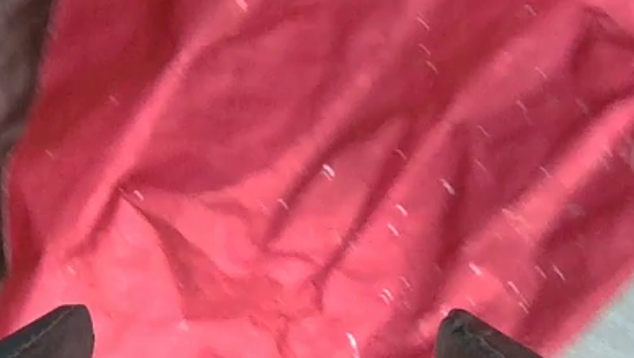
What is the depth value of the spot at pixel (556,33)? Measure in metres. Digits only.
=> 0.241
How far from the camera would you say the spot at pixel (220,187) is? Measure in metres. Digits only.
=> 0.239
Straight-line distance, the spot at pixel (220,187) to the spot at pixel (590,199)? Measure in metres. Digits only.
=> 0.117
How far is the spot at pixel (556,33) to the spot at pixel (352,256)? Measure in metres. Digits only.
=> 0.099
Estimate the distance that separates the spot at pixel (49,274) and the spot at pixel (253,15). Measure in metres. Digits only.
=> 0.119
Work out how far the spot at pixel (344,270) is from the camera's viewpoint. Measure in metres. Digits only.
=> 0.245
